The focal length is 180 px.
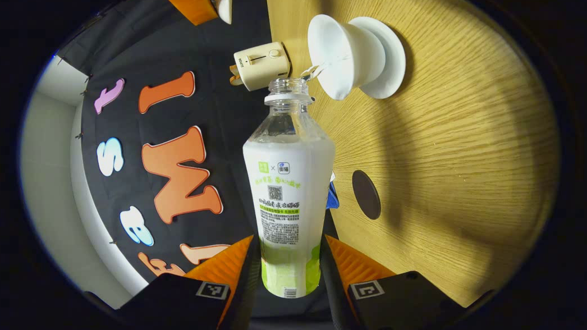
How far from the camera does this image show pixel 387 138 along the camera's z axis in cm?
17.6

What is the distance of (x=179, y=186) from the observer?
1.865 feet

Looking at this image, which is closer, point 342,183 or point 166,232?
point 342,183

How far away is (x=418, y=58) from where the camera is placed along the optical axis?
0.083m

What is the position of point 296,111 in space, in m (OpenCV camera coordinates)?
(0.002, -0.038, 0.108)

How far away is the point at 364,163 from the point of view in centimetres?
25.8

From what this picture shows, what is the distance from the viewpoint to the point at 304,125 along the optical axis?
10.4 cm

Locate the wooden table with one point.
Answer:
(462, 142)

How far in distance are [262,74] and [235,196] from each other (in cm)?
46.8

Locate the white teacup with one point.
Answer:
(340, 58)

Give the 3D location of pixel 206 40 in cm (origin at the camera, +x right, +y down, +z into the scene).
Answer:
(-35.3, -58.7, 50.2)

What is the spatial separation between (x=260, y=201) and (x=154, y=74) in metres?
0.802

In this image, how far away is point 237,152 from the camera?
60.6 cm

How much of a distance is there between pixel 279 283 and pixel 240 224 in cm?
52.8

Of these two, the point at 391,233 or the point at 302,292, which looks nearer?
the point at 302,292

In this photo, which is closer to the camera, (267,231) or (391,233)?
(267,231)

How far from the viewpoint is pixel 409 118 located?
0.128 metres

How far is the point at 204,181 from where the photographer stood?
58.2 cm

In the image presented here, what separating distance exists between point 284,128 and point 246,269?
100mm
